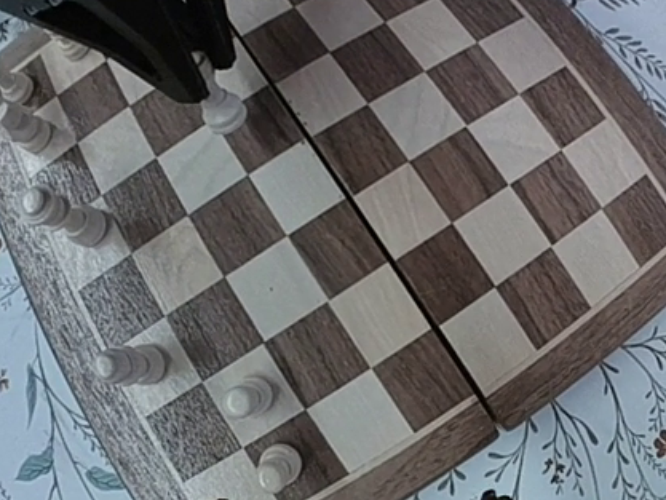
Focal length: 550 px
what is distance between the surface at [353, 15] and the surface at [221, 59]
(Unit: centimetres) Answer in JSON.
=> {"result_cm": 8.0}
What depth does the camera see the surface at [353, 15] at, in centimetres? Answer in JSON.
=> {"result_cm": 23.2}
So which is further, the surface at [35, 310] or the surface at [221, 59]? Answer in JSON.
=> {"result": "surface at [35, 310]"}
Find the depth of the surface at [321, 267]. (Unit: centimetres) Answer in JSON.
=> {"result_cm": 21.2}
Please tell me the depth of the surface at [476, 385] as seen from the camera. (Unit: centimetres) Answer in JSON.
=> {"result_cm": 20.1}
how far away is the surface at [487, 342] from the camera in this shot
(Unit: centimetres) Answer in JSON.
=> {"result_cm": 20.4}
How far off is the surface at [633, 281] from the surface at [35, 310], in centimetres? Answer in JSON.
=> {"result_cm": 25.9}
